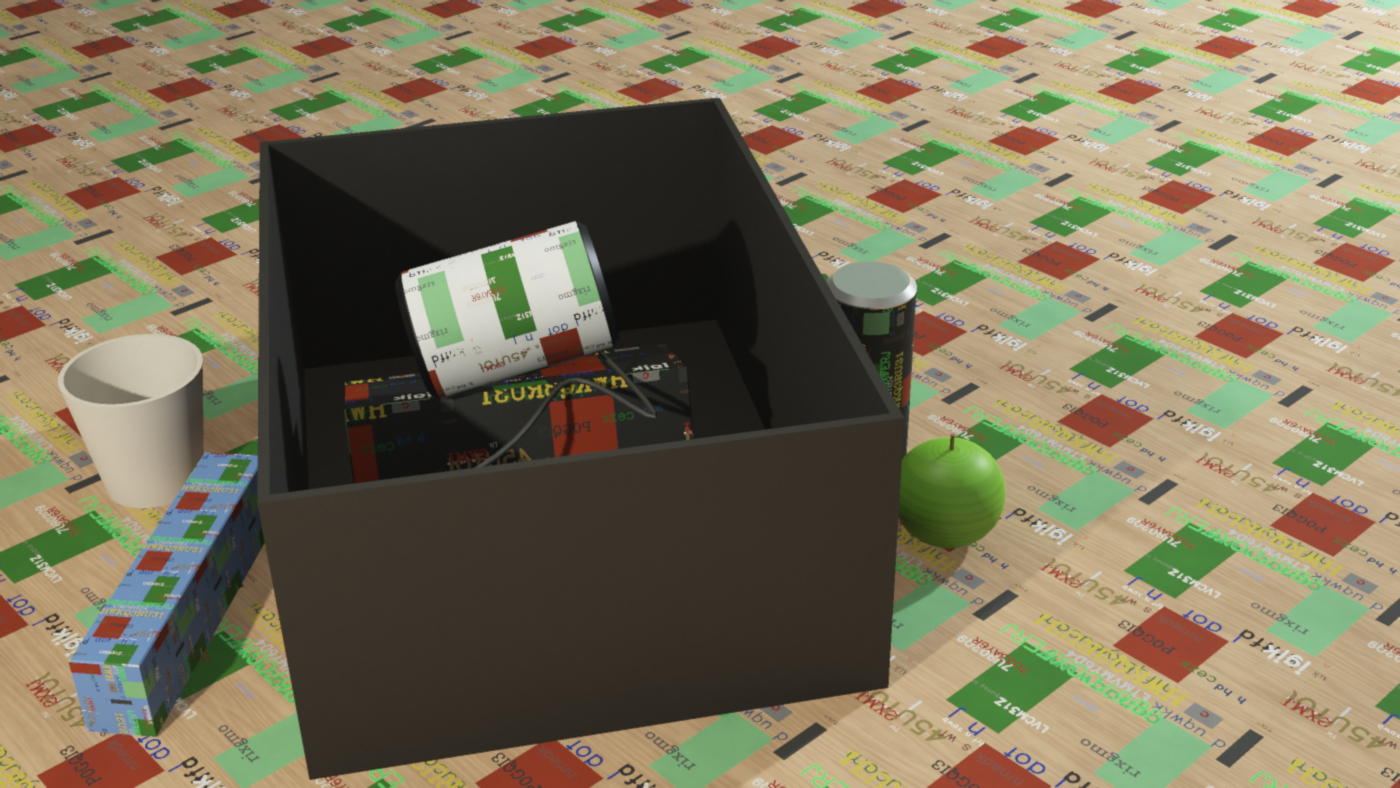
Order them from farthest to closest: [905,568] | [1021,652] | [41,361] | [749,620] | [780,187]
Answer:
[780,187] > [41,361] > [905,568] > [1021,652] > [749,620]

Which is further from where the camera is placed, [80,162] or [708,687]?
[80,162]

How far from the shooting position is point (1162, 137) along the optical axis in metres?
1.493

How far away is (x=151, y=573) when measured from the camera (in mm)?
920

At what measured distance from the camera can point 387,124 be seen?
154.0cm

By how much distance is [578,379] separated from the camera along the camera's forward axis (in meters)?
0.982

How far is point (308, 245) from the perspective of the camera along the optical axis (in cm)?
113.5

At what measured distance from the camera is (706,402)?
113.9cm

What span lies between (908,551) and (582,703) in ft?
0.775

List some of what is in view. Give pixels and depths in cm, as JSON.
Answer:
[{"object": "box", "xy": [170, 600], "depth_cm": 90.1}]

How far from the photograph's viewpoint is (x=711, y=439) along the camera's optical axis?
80.3cm

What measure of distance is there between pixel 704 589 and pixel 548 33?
1.004 metres

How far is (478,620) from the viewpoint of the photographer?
32.54 inches

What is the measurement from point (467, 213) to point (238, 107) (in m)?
0.527

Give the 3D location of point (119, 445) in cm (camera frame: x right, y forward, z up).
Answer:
(-34.3, 101.9, -3.0)

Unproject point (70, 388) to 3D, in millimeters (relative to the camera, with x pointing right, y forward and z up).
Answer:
(-378, 1035, 3)

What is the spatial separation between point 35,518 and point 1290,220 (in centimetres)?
94.5
